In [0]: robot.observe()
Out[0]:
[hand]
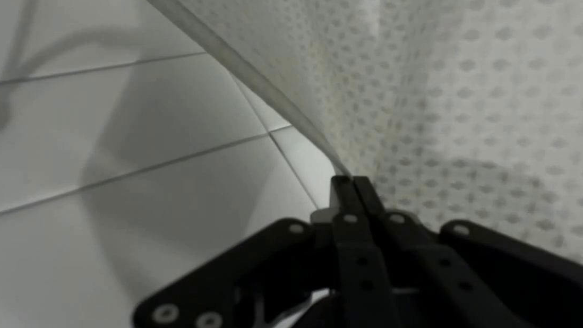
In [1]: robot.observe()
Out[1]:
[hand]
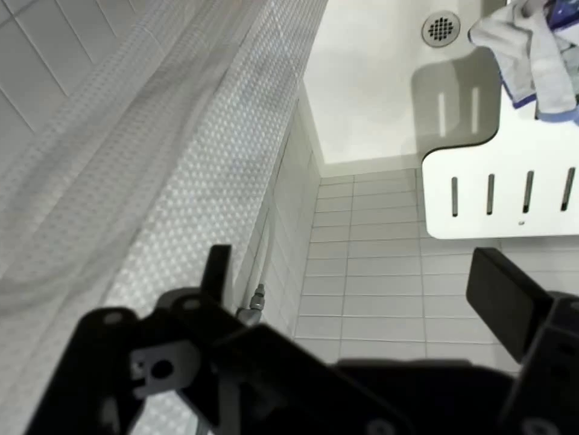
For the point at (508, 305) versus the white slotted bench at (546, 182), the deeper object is the white slotted bench at (546, 182).
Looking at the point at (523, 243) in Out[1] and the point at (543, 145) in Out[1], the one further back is the point at (523, 243) in Out[1].
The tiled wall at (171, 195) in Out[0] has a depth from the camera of 20.2 centimetres.
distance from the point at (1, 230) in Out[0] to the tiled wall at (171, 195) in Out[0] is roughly 7.3 centimetres
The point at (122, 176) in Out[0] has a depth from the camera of 19.7 centimetres.
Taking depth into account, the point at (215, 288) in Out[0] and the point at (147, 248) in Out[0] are 10.3 centimetres apart.
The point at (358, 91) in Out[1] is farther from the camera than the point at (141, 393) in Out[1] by 97.2 centimetres.
